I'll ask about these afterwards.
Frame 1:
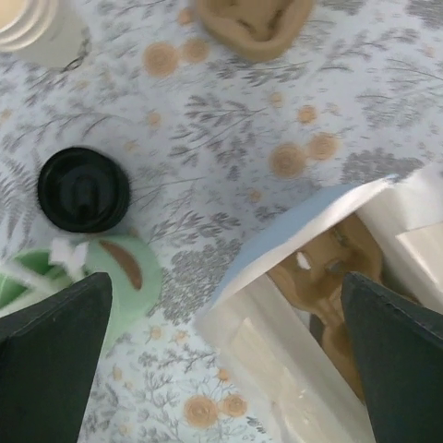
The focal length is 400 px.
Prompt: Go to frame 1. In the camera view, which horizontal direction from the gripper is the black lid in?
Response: left

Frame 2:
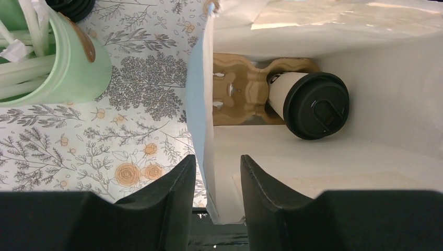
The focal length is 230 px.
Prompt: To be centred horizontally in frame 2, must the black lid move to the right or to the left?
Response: left

